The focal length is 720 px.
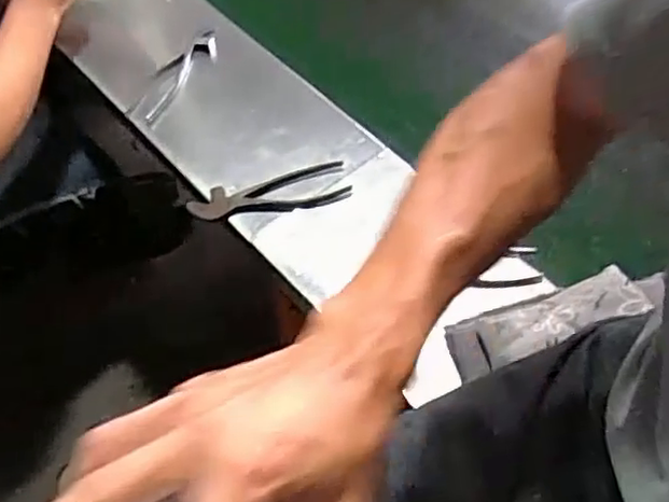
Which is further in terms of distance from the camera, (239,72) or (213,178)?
(239,72)

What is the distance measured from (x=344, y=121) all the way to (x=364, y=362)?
0.66 m

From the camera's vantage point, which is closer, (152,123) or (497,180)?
(497,180)

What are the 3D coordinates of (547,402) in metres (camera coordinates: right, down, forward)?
(0.170, 0.120, 0.567)

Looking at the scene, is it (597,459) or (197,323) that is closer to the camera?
(597,459)

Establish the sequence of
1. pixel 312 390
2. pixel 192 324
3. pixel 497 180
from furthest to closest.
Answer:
pixel 192 324, pixel 497 180, pixel 312 390

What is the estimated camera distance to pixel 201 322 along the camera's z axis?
143.4cm

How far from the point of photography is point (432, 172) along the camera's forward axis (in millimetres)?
401

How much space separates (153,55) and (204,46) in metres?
0.15

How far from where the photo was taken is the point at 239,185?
2.942 ft

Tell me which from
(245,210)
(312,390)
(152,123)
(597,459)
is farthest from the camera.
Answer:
(152,123)

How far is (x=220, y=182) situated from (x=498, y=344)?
0.40 meters

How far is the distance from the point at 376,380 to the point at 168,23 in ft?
3.17

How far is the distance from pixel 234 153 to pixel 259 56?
0.18 meters

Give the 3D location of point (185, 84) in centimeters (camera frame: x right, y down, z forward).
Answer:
(-20.9, -23.4, 101.7)

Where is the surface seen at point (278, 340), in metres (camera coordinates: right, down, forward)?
(-0.117, 0.188, 1.504)

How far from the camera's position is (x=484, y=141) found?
16.05 inches

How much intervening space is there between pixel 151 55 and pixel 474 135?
34.02 inches

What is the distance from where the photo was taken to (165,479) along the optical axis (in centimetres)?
29.3

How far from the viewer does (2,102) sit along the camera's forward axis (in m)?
0.92

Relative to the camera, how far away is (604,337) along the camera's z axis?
1.884ft

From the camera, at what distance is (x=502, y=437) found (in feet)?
1.86

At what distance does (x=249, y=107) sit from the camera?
0.99m
